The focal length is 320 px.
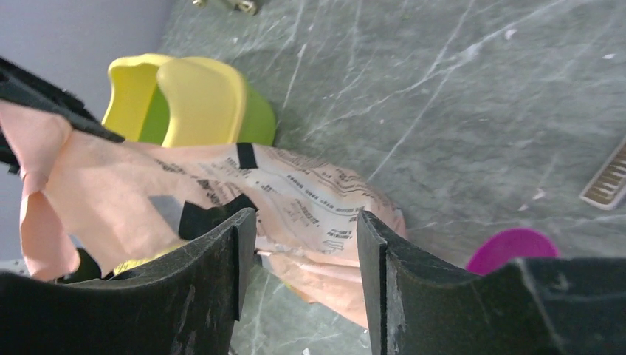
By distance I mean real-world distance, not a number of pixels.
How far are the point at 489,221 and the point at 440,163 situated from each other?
6.8 centimetres

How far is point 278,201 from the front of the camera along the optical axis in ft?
0.862

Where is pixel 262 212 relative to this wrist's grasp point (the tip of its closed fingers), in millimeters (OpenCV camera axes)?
(-36, 9, 90)

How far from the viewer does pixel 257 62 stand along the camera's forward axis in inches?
20.26

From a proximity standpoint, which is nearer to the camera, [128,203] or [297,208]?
[128,203]

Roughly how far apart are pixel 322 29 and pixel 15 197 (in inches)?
29.37

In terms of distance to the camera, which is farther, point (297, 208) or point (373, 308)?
point (297, 208)

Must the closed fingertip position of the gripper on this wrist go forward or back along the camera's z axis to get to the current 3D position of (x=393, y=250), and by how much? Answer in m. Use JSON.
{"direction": "back", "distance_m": 0.055}

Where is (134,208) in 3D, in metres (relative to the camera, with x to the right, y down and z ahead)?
(-0.111, 0.020, 0.192)

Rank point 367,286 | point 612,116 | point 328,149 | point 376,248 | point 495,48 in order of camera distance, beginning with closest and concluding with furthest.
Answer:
1. point 376,248
2. point 367,286
3. point 612,116
4. point 495,48
5. point 328,149

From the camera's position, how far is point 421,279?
68 mm

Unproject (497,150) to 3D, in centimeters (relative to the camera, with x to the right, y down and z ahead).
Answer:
(15.6, -2.2, 27.8)

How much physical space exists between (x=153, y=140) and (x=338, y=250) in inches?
18.67

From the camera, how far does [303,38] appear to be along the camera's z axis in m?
0.458

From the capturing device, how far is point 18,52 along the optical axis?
62.2cm

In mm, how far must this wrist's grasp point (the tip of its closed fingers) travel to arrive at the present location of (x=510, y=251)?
155

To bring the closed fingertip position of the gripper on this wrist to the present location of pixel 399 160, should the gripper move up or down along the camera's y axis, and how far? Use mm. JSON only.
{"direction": "up", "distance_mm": 35}

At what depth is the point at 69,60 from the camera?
0.676 meters

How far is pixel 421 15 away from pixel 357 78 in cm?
9.5

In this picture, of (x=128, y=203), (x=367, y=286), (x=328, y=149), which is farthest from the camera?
(x=328, y=149)

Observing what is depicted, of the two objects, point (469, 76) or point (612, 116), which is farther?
point (469, 76)

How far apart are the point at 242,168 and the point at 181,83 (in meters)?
0.134

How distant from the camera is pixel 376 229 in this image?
0.379ft

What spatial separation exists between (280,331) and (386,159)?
0.801ft

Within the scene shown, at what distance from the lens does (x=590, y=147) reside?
0.239 metres

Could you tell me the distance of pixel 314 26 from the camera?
447 mm

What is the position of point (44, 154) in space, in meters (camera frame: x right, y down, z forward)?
(-0.172, -0.014, 0.199)
